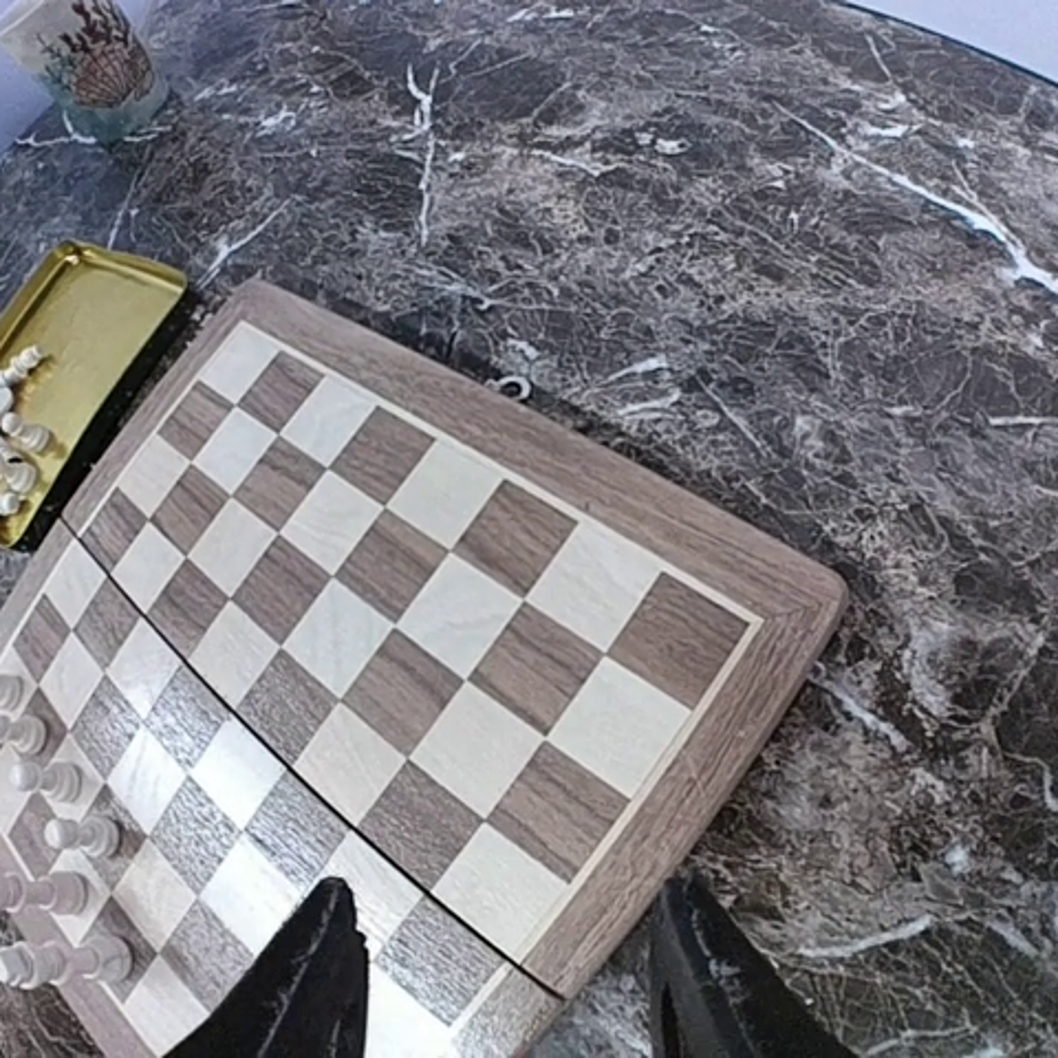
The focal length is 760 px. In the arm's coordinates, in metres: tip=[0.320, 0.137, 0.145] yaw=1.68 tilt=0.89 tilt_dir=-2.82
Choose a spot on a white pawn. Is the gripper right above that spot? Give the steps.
White pawn: pixel (95, 836)
Spot straight below the gripper: (612, 878)
Gap right in the image ≈ -0.183 m
Gap up in the image ≈ 0.002 m
Image right, in the arm's axes = (cos(yaw), sin(yaw)) = (cos(1.68), sin(1.68)) = (-0.109, 0.994)
Image up, in the arm's axes = (-sin(yaw), cos(yaw)) = (-0.994, -0.109)
Move = gap right × image right + gap up × image up = -0.183 × (-0.109, 0.994) + 0.002 × (-0.994, -0.109) = (0.018, -0.182) m
Goal = tip + move = (0.320, 0.137) + (0.018, -0.182) = (0.338, -0.045) m
Distance to move = √(0.018² + (-0.182)²) = 0.183 m
Lined up (within 0.02 m)? 0.183 ≥ 0.02, so no
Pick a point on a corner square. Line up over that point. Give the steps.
Corner square: pixel (679, 638)
Spot straight below the gripper: (612, 878)
Gap right in the image ≈ 0.022 m
Gap up in the image ≈ 0.067 m
Image right, in the arm's axes = (cos(yaw), sin(yaw)) = (cos(1.68), sin(1.68)) = (-0.109, 0.994)
Image up, in the arm's axes = (-sin(yaw), cos(yaw)) = (-0.994, -0.109)
Move = gap right × image right + gap up × image up = 0.022 × (-0.109, 0.994) + 0.067 × (-0.994, -0.109) = (-0.069, 0.015) m
Goal = tip + move = (0.320, 0.137) + (-0.069, 0.015) = (0.251, 0.152) m
Distance to move = √((-0.069)² + 0.015²) = 0.071 m
Lined up before the move (within 0.02 m)? 0.071 ≥ 0.02, so no
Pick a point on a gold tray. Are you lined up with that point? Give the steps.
Gold tray: pixel (95, 307)
Spot straight below the gripper: (612, 878)
Gap right in the image ≈ -0.293 m
Gap up in the image ≈ 0.296 m
Image right, in the arm's axes = (cos(yaw), sin(yaw)) = (cos(1.68), sin(1.68)) = (-0.109, 0.994)
Image up, in the arm's axes = (-sin(yaw), cos(yaw)) = (-0.994, -0.109)
Move = gap right × image right + gap up × image up = -0.293 × (-0.109, 0.994) + 0.296 × (-0.994, -0.109) = (-0.262, -0.324) m
Goal = tip + move = (0.320, 0.137) + (-0.262, -0.324) = (0.058, -0.187) m
Distance to move = √((-0.262)² + (-0.324)²) = 0.417 m
Lined up (within 0.02 m)? 0.417 ≥ 0.02, so no
